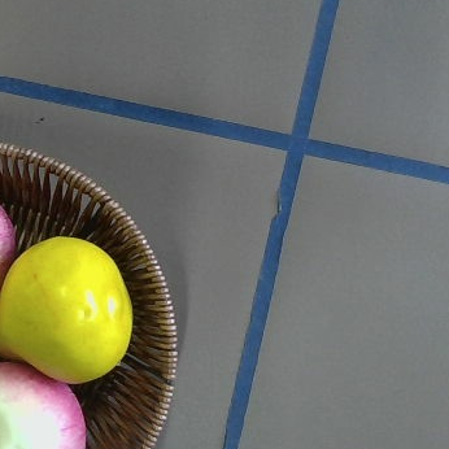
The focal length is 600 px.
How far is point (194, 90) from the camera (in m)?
0.369
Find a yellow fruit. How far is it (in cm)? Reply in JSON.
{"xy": [57, 315], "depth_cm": 29.1}
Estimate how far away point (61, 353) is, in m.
0.297
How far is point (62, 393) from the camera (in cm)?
32.2
